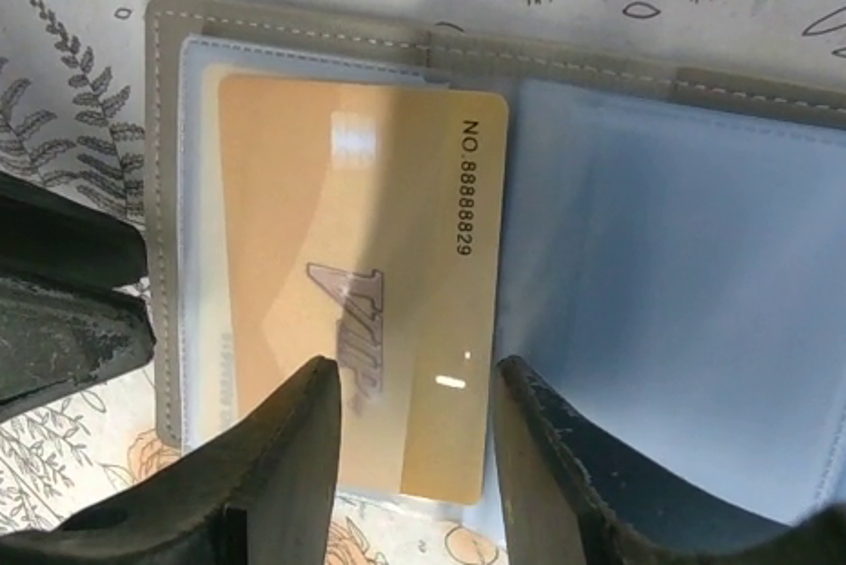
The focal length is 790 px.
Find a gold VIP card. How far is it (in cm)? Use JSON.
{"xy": [362, 164], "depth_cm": 14.2}
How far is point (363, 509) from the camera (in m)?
0.19
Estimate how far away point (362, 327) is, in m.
0.15
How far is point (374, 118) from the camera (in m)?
0.14
